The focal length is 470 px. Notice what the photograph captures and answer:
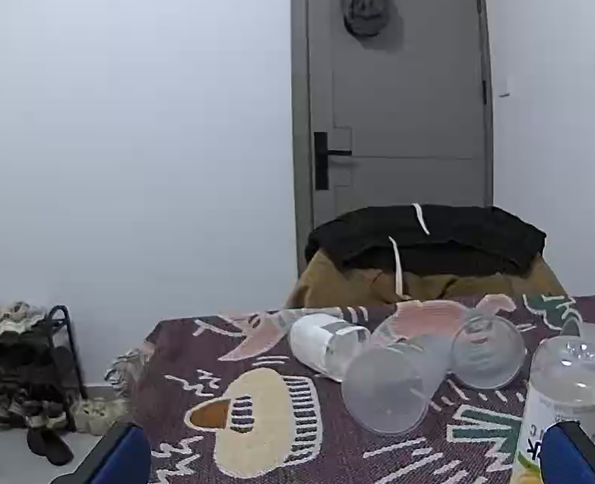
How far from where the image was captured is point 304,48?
1.824 metres

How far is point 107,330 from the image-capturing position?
1919 mm

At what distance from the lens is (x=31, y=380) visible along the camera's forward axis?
1.664 m

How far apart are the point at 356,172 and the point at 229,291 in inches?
28.62

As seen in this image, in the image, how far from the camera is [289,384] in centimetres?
53.4

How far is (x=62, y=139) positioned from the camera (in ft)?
5.834

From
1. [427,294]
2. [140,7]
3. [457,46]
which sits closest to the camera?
[427,294]

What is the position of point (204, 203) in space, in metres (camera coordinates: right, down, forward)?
(-0.380, -0.159, 1.890)

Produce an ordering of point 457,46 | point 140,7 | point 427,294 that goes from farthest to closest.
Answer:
point 457,46 → point 140,7 → point 427,294

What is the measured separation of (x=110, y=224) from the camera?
185.6 centimetres

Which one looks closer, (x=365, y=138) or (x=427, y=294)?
(x=427, y=294)

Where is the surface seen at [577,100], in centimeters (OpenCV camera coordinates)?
(92.4, -50.3, 132.1)

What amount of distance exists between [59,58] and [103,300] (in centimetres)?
106.9

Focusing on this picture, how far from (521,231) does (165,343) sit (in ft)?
2.318

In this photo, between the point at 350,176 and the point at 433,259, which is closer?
the point at 433,259

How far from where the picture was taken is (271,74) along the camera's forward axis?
72.35 inches

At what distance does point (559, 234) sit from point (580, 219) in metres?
0.137

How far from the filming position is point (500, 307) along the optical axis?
2.279 ft

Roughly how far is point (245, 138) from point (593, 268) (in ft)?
4.564

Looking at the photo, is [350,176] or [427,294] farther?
[350,176]

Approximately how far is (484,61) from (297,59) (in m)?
0.847

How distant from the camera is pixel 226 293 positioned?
1.953 meters

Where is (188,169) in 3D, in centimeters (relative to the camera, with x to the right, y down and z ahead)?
(-44.4, -29.8, 186.2)
